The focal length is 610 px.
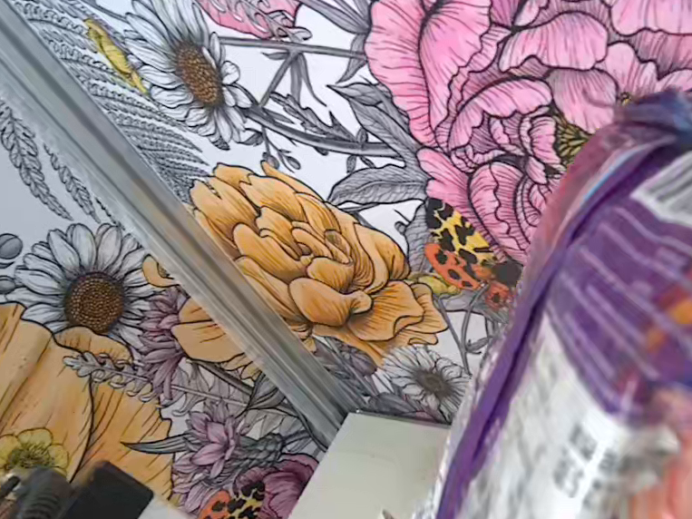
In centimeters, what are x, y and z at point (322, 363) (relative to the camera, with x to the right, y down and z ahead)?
(-2.1, 11.6, 74.1)

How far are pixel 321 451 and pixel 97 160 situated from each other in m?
0.406

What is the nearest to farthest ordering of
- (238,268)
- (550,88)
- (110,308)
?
(550,88)
(110,308)
(238,268)

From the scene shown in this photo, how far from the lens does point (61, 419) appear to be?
602 millimetres

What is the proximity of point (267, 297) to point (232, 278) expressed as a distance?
0.039 metres

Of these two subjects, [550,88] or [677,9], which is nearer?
[677,9]

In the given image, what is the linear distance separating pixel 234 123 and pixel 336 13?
157 millimetres

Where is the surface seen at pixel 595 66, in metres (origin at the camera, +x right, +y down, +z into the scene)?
(0.131, -0.094, 0.302)

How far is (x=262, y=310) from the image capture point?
27.45 inches

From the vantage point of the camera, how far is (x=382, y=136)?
427 mm

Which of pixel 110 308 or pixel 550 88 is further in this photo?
pixel 110 308

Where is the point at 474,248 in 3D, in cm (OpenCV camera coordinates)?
(9.8, -0.7, 45.0)

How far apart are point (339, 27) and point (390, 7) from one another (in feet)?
0.137

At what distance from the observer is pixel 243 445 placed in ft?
2.364

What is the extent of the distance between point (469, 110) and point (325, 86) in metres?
0.106

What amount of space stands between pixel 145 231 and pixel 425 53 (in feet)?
1.237

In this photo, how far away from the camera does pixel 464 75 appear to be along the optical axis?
35.4 cm

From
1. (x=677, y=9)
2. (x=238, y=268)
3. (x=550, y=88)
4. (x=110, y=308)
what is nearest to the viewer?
(x=677, y=9)

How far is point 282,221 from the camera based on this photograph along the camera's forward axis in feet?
1.875

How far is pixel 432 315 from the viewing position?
1.783 ft

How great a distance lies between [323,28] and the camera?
392 millimetres

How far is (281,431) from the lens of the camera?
0.755m
